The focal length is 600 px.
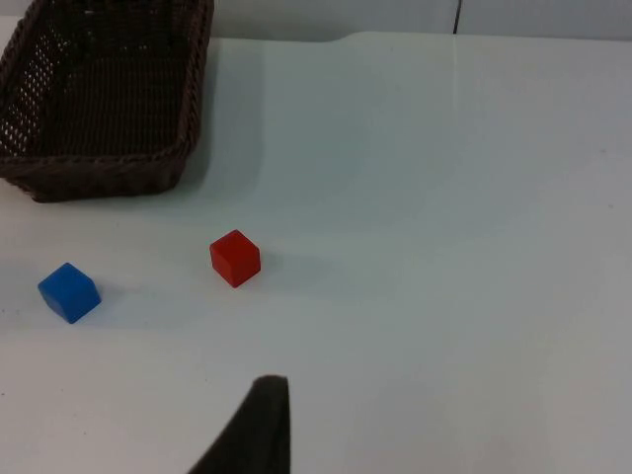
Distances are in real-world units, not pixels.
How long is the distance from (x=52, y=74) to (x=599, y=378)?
23.90 inches

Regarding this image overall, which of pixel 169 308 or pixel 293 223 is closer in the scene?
pixel 169 308

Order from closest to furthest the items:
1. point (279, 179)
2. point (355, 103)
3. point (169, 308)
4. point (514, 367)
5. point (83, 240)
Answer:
1. point (514, 367)
2. point (169, 308)
3. point (83, 240)
4. point (279, 179)
5. point (355, 103)

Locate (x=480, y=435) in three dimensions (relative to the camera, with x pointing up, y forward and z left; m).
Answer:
(-0.123, 0.408, -0.111)

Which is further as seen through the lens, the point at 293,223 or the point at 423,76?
the point at 423,76

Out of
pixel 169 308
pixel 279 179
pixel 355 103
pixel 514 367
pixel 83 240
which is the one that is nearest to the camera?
pixel 514 367

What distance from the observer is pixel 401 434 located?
0.409 m

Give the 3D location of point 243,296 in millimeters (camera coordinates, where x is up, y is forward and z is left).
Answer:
(-35, 487, 58)

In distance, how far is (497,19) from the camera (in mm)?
730

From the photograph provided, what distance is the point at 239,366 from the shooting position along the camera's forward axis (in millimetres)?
445

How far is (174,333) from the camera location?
0.466 meters

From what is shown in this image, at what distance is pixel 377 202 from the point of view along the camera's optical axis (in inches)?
21.85

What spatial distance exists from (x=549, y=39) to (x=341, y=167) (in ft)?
1.119

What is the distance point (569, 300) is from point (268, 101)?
0.370 meters

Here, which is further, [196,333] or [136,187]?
[136,187]

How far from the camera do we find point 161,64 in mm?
702

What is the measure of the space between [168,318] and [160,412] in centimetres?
7.9

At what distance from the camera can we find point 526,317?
1.543ft

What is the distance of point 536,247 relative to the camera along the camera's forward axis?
1.697 ft

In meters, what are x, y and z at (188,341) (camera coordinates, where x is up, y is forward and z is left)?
(-0.067, 0.461, 0.097)

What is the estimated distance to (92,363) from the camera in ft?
1.473

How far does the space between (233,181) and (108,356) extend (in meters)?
0.207

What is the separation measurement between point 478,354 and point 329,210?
0.611 ft
